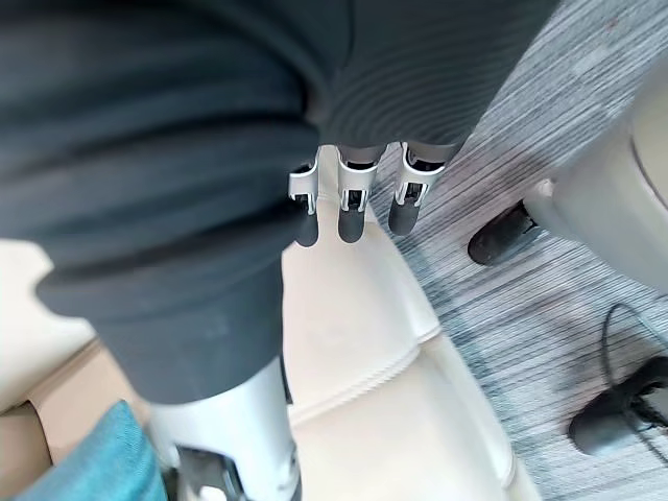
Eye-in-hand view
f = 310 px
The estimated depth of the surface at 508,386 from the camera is 54.9 cm.
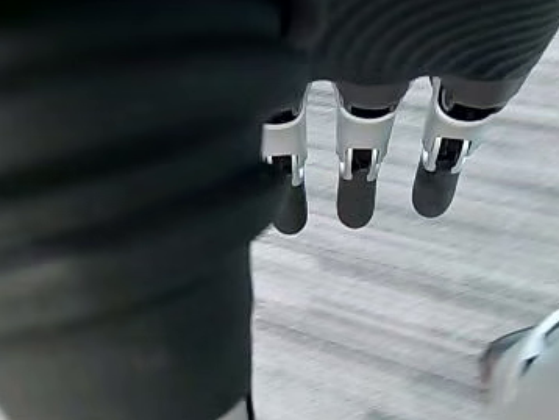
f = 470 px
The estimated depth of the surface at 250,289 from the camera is 7.3 cm.
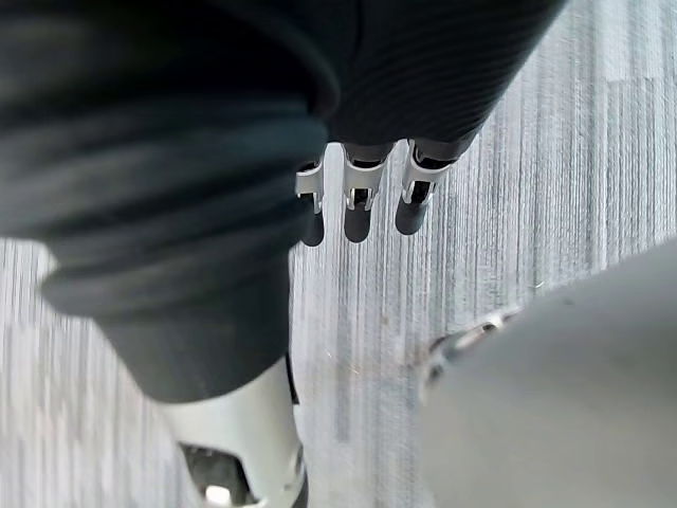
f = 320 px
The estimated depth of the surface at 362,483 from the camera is 54.7 cm.
